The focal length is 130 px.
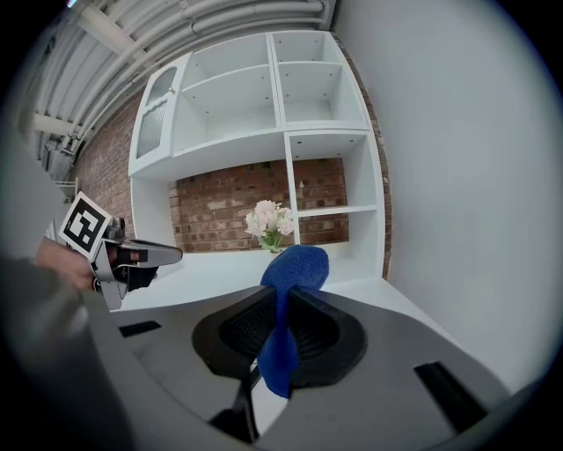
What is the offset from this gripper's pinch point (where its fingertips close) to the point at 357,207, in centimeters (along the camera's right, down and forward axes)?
(22.9, -9.5, 25.9)

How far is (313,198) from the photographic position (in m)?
0.67

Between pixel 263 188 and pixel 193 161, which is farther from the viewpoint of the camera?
pixel 263 188

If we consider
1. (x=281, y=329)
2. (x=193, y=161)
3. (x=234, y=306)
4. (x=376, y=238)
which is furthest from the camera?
(x=193, y=161)

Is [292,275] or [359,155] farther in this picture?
[359,155]

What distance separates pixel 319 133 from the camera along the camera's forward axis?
346mm

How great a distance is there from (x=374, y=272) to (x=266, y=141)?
576mm

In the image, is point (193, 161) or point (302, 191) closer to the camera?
point (193, 161)

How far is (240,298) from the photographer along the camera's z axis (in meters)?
0.07

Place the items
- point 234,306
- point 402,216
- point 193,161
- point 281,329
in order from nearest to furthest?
point 234,306, point 281,329, point 193,161, point 402,216

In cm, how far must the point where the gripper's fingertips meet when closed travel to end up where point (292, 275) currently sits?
1.7

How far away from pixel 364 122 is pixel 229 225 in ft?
2.48

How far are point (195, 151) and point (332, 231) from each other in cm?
70.7

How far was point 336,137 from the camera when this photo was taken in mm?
368

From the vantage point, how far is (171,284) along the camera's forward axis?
1.510ft

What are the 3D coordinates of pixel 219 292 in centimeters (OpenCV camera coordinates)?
(-23.1, 25.6, 42.4)

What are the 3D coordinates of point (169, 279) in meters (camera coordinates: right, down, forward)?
(-0.548, 0.281, 0.497)

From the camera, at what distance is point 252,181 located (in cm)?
67.5

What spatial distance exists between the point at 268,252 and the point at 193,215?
20.11 inches

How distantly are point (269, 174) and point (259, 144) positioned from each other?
0.25 metres

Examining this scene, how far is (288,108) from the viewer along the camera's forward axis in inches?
21.78

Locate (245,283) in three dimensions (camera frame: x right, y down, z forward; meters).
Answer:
(-0.144, 0.239, 0.479)

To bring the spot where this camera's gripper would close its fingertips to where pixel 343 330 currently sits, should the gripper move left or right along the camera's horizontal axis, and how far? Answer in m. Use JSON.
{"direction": "right", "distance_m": 0.032}

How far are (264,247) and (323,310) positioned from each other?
36.8 cm

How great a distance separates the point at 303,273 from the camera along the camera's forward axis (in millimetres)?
111

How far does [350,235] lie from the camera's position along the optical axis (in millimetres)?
574

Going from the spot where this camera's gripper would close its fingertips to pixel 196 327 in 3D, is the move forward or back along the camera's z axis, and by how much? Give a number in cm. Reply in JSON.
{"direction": "back", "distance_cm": 6.6}
